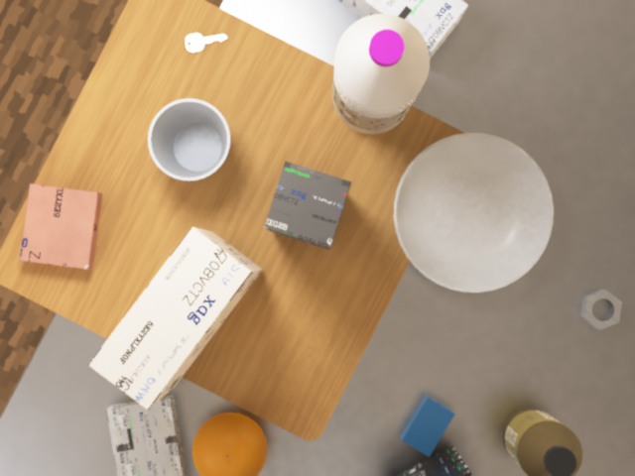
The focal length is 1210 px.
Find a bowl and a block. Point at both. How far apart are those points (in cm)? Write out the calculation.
Bowl: at (473, 212), depth ≈ 134.7 cm
Block: at (427, 425), depth ≈ 132.0 cm
Difference across the image ≈ 23.9 cm
Depth difference = 134.7 − 132.0 = 2.7 cm
Total distance = √(difference across the image² + depth difference²) = √(23.9² + 2.7²) = 24.1 cm
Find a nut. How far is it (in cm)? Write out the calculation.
Location: (612, 314)
Edge pixels: (581, 306), (619, 312)
Size in the image = √((619 − 581)² + (312 − 306)²) = 38 px
True size ≈ 4.1 cm
Depth = focal length × true size ÷ size in the image = 1210 × 4.1 ÷ 38 = 130.6 cm
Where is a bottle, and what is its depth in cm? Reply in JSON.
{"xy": [542, 444], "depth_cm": 120.9}
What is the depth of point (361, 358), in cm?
135.0
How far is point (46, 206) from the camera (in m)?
1.32
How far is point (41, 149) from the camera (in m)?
2.08
